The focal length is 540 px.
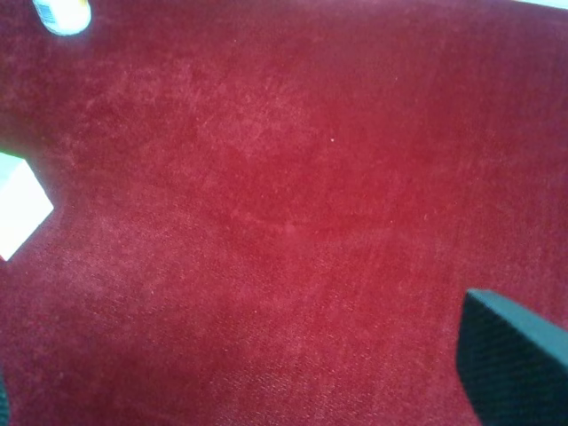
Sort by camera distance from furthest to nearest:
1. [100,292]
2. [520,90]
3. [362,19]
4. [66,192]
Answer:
[362,19] > [520,90] > [66,192] > [100,292]

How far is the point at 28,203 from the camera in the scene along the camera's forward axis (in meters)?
0.412

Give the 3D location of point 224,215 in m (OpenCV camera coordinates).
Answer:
(-0.053, -0.007, 0.440)

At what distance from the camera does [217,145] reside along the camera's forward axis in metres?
0.482

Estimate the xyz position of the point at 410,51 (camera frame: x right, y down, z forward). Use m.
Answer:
(0.122, -0.174, 0.552)

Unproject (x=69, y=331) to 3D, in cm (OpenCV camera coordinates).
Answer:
(-15.4, 7.5, 38.5)

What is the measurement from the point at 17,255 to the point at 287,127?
0.804 feet

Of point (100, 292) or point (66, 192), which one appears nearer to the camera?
point (100, 292)

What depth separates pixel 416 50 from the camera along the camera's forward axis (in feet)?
1.817

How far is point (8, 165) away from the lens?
1.261ft

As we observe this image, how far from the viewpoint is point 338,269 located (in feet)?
1.351

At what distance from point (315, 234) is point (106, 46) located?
0.305 m

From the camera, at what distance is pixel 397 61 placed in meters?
0.544

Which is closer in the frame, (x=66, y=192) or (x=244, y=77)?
(x=66, y=192)

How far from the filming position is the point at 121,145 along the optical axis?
1.577ft

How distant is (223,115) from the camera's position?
0.502 metres

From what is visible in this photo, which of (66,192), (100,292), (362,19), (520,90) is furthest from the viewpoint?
(362,19)

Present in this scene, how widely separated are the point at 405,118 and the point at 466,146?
0.060 m

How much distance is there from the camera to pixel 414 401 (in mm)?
358

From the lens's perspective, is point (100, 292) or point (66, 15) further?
point (66, 15)

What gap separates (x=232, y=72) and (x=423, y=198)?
227 mm

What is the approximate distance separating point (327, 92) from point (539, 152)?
196mm

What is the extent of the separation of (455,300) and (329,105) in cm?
21.7
